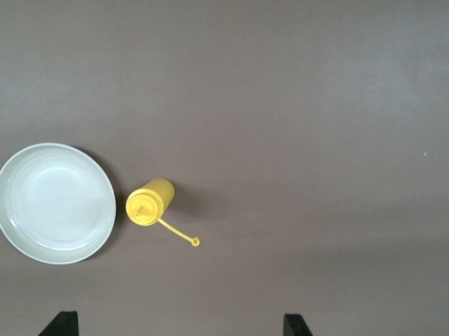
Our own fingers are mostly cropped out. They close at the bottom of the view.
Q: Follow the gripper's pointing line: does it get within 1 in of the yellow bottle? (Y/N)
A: N.
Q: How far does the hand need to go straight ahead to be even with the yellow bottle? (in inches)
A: ~10.5 in.
